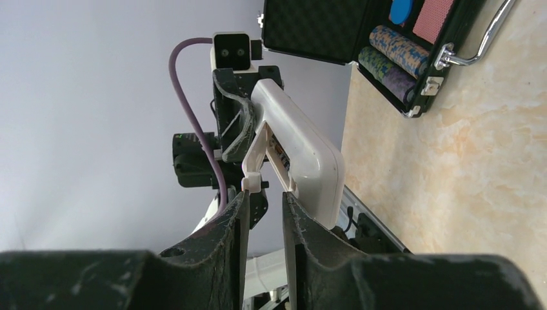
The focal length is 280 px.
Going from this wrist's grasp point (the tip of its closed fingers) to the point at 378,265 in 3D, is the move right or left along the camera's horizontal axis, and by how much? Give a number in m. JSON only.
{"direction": "right", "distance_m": 0.017}

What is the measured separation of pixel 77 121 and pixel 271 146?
65.2cm

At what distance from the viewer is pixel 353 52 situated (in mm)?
584

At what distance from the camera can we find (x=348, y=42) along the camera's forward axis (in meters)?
0.578

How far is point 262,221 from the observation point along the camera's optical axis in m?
0.846

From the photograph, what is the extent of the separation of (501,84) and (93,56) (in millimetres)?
737

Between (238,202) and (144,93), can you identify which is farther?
(144,93)

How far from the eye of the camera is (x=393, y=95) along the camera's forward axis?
0.467 meters

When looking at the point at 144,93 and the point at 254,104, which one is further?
the point at 144,93

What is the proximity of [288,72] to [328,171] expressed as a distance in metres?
0.615

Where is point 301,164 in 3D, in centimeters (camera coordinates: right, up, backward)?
(1.4, -0.4, -14.2)

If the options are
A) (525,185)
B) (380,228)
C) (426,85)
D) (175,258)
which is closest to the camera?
(175,258)

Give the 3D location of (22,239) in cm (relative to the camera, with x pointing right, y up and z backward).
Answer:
(-66.3, -21.9, -72.9)

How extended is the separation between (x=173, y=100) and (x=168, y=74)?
2.39 inches

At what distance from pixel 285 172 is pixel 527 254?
1.033 feet

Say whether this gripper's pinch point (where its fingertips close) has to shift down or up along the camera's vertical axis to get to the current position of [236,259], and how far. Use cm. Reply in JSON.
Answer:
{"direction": "down", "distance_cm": 1.9}

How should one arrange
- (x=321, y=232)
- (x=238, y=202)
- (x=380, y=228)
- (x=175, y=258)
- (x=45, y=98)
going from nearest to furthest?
(x=175, y=258), (x=321, y=232), (x=238, y=202), (x=380, y=228), (x=45, y=98)

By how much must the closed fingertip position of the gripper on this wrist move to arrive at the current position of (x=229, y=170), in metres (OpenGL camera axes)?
(-0.055, 0.002, -0.220)

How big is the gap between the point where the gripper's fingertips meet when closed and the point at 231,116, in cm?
14.4

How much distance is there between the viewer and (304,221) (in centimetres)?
9.9

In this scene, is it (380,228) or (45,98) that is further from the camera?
(45,98)

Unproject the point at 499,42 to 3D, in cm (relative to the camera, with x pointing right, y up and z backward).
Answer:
(26.7, 13.5, -32.6)

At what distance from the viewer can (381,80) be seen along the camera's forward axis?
48.4 cm

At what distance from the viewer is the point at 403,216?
0.504m

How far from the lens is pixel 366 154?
628 mm

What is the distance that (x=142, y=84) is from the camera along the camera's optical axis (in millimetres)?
648

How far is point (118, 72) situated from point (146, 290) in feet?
2.336
